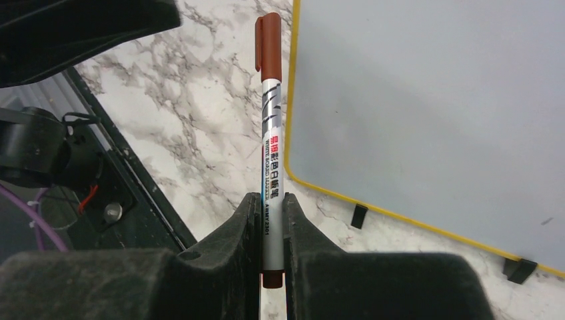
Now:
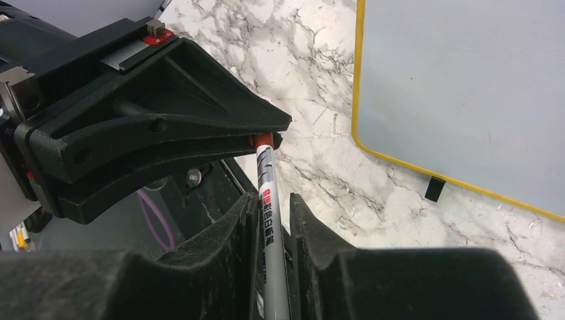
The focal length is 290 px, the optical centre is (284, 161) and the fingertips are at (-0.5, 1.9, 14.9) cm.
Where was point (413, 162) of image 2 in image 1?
[339, 191]
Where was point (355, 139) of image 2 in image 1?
[288, 172]
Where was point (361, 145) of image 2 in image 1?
[293, 177]
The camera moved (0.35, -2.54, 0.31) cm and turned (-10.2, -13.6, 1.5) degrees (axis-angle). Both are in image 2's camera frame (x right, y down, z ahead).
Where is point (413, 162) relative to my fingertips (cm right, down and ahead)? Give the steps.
In image 1: (339, 191)
Lens distortion: small
Corrected for the turn = (339, 191) rotated by (10.2, 13.6, -1.5) degrees = (415, 137)
Parallax in y = 137 − 162 = -25 px
Pixels from centre = 137 − 161 = -24 px
Depth = (focal length × move down − pixels from centre × move ahead) ÷ parallax = (290 × (-2.54) − (-24) × 0.31) ÷ (-25) = (-736.6 − (-7.44)) ÷ (-25) = -729.16 ÷ (-25) = 29.2 cm
Right of the camera = (x − centre x) × depth ÷ focal length = (413 − 284) × 29.2 ÷ 290 = 13.0 cm
Down from the camera = (y − centre y) × depth ÷ focal length = (162 − 161) × 29.2 ÷ 290 = 0.1 cm
From the fingertips = (right, down, depth) − fingertips = (13.0, 0.1, 29.2) − (-0.5, 1.9, 14.9) = (13.5, -1.8, 14.3) cm
Is that point where the fingertips would close? no
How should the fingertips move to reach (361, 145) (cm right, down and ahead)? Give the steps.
In image 1: (293, 177)
Lens distortion: small
Corrected for the turn = (293, 177) rotated by (10.2, 13.6, -1.5) degrees = (364, 123)
Parallax in y = 123 − 145 = -22 px
Pixels from centre = 123 − 161 = -38 px
Depth = (focal length × move down − pixels from centre × move ahead) ÷ parallax = (290 × (-2.54) − (-38) × 0.31) ÷ (-22) = (-736.6 − (-11.78)) ÷ (-22) = -724.82 ÷ (-22) = 32.9 cm
Right of the camera = (x − centre x) × depth ÷ focal length = (361 − 284) × 32.9 ÷ 290 = 8.7 cm
Down from the camera = (y − centre y) × depth ÷ focal length = (145 − 161) × 32.9 ÷ 290 = -1.8 cm
From the fingertips = (right, down, depth) − fingertips = (8.7, -1.8, 32.9) − (-0.5, 1.9, 14.9) = (9.2, -3.7, 18.0) cm
Is that point where the fingertips would close? no
